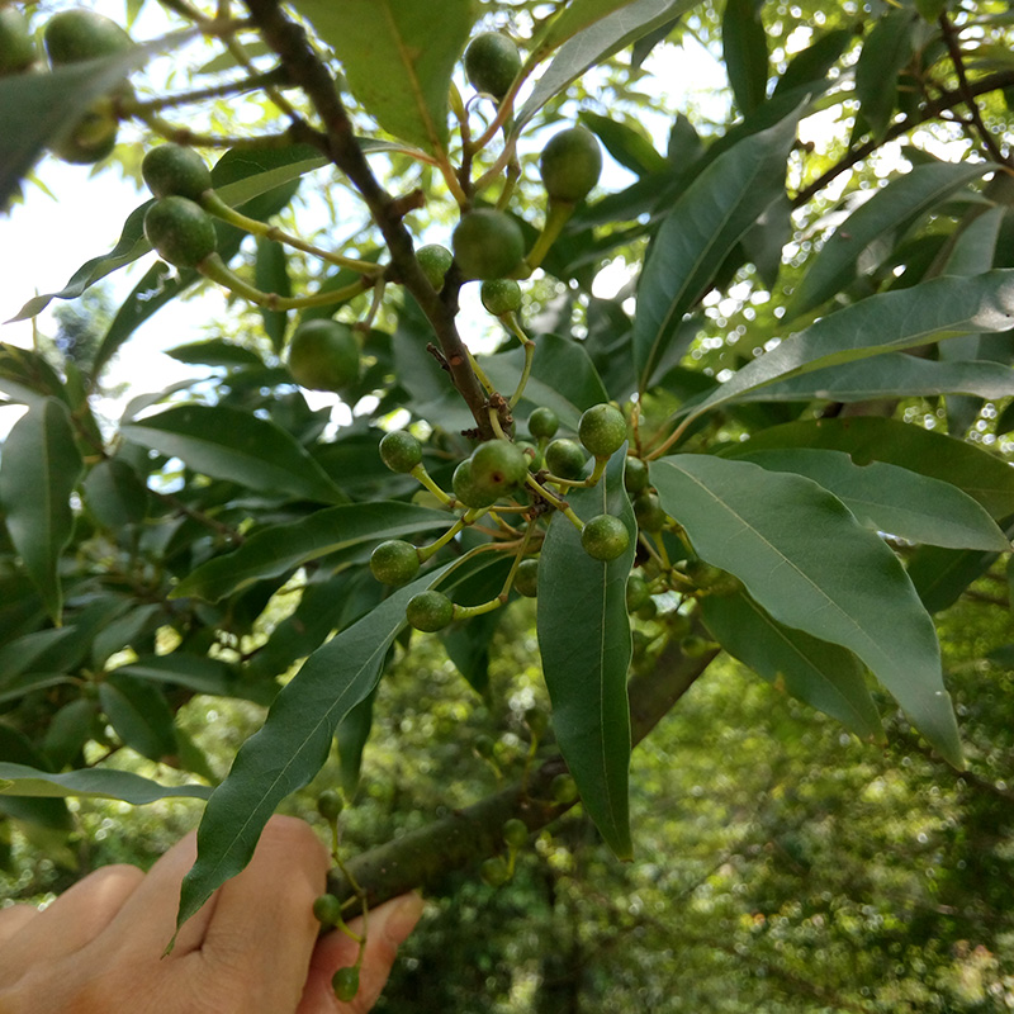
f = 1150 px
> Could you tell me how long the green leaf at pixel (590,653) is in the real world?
2.8 inches
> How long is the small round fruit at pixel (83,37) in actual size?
0.4 inches
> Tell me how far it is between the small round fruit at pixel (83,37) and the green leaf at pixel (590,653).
4.9 inches
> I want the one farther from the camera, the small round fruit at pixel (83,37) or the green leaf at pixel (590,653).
the green leaf
